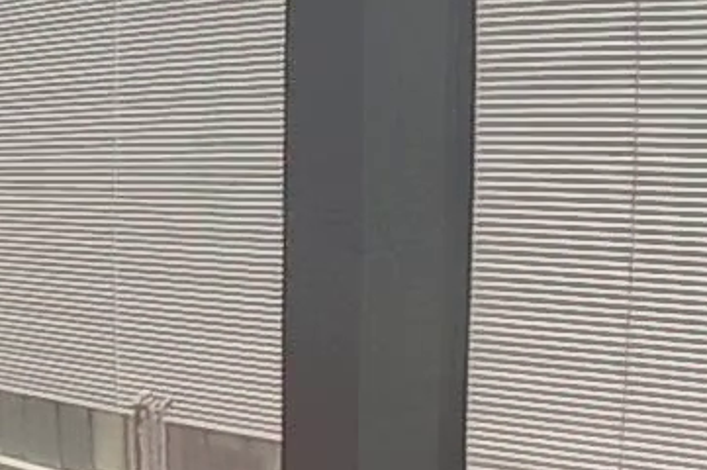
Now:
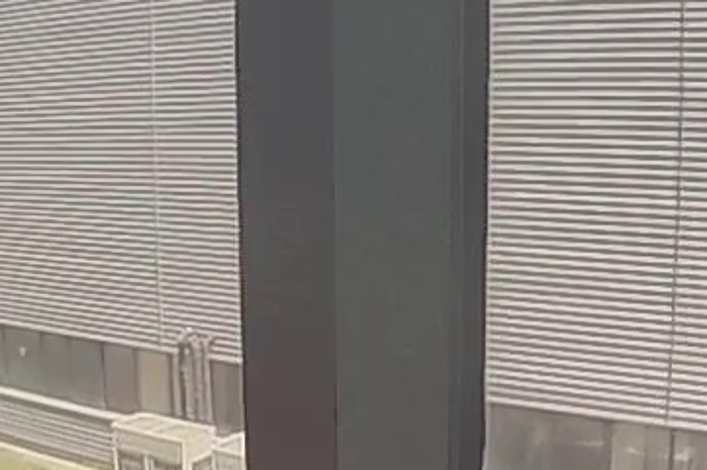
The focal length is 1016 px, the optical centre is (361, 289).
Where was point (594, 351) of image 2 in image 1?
[550, 414]
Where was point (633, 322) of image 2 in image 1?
[587, 392]
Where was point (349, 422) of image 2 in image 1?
[368, 467]
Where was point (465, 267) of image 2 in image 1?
[457, 348]
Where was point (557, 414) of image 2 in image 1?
out of view
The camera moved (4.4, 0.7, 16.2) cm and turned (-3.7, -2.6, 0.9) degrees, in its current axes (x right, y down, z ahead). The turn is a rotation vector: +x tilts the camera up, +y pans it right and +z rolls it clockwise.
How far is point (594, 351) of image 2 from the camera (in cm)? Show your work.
Same point in image 1: (550, 414)
Lens distortion: small
Without the rotation = (550, 414) rotated by (3.7, 2.6, -0.9) degrees = (598, 345)
Shift in y = 345 - 351 = -6 px, too small to triangulate
Depth by eye: about 54.4 cm
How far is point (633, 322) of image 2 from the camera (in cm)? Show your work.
Same point in image 1: (587, 392)
Lens distortion: small
Without the rotation = (587, 392) rotated by (3.7, 2.6, -0.9) degrees = (636, 323)
Shift in x = 636 - 633 = 3 px, too small to triangulate
Depth by eye: about 52.7 cm
